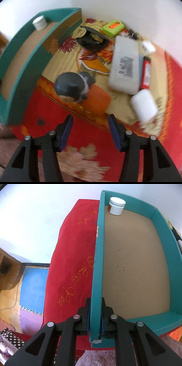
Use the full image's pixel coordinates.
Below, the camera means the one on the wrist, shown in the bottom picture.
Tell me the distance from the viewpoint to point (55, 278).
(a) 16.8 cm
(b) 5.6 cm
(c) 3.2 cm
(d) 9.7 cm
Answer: a
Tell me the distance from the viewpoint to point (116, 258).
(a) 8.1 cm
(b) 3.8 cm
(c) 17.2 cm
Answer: c
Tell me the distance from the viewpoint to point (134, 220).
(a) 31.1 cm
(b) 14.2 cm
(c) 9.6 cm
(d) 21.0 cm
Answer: d
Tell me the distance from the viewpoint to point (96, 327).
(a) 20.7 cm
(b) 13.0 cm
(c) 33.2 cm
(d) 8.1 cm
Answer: d
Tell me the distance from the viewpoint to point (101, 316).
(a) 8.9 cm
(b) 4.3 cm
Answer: a
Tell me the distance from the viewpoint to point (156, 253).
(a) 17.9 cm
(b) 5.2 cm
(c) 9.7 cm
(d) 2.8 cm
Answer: a
